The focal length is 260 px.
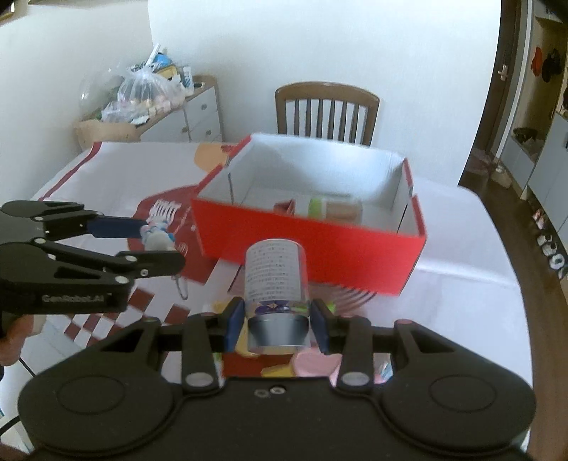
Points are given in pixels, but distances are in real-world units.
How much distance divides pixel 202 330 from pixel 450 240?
45.5cm

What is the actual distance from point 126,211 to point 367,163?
0.469m

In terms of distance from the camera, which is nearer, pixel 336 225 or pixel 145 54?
pixel 336 225

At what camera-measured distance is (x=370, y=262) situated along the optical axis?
0.941 feet

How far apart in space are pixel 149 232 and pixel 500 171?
2814 mm

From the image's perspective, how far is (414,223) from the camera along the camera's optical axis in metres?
0.289

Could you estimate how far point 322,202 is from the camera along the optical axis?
39.5 centimetres

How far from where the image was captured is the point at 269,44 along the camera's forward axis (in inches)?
36.12

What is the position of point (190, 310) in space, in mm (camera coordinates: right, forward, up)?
(-117, 334, -91)

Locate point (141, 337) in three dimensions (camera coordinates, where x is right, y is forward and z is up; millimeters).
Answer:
(-44, 73, -30)

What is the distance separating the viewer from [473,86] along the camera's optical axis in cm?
77.0

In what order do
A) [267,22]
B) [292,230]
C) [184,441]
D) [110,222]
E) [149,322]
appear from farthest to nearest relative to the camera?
[267,22]
[292,230]
[110,222]
[149,322]
[184,441]

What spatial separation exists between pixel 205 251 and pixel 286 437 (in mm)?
345

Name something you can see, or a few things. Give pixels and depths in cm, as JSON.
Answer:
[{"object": "can", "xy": [274, 280], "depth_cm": 13.7}]

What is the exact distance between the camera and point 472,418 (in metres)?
0.035

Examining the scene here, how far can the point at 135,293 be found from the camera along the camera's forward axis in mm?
343

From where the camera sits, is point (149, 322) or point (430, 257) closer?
point (149, 322)

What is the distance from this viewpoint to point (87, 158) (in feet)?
2.230
